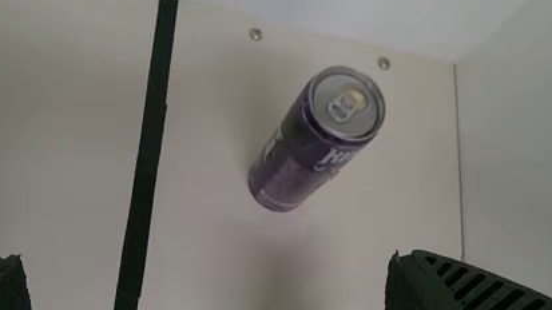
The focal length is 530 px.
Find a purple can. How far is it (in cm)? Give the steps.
Position in the image: (312, 142)
Edge pixels: (283, 119), (345, 162)
Size in the image = √((345 - 283)² + (162 - 119)²) = 75 px
True size ≈ 5.3 cm
Depth = focal length · true size / size in the image = 530 · 5.3 / 75 = 37.5 cm
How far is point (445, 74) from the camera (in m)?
0.568
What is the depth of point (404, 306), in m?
0.106
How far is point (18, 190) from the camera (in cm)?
42.5
